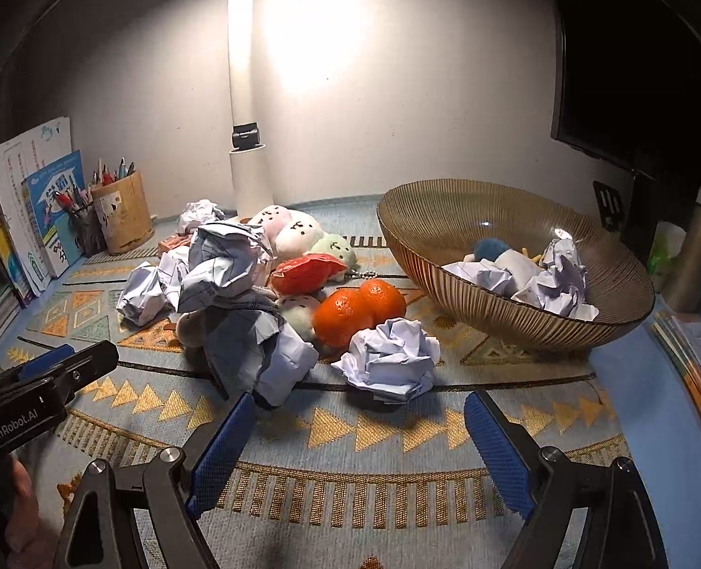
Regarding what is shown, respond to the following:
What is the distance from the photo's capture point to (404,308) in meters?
0.203

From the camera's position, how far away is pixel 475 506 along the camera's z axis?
10.7 cm

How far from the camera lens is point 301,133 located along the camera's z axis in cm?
35.9

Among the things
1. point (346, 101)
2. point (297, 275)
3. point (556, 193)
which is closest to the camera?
point (297, 275)

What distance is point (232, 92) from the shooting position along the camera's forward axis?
0.867 feet

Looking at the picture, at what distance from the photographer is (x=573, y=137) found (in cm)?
22.4

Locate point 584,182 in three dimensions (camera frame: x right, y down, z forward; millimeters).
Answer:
(374, -179, 337)

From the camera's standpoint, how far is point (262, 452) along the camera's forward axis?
138 mm

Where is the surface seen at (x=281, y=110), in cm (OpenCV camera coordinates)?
(-9.5, -24.0, 34.0)

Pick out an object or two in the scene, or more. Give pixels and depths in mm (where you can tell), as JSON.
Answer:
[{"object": "ribbed amber glass bowl", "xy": [495, 310]}, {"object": "loose paper ball", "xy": [390, 359], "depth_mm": 146}, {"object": "oranges", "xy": [360, 308], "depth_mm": 179}]

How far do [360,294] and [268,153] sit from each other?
30.0 cm

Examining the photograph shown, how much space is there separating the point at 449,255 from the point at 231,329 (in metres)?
0.245

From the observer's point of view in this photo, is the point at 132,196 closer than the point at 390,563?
No

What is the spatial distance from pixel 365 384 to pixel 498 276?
13.4 cm

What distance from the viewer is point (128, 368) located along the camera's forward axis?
184 millimetres

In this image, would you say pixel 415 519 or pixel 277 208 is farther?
pixel 277 208

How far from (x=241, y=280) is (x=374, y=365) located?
8.1 centimetres

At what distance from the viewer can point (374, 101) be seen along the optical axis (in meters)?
0.329
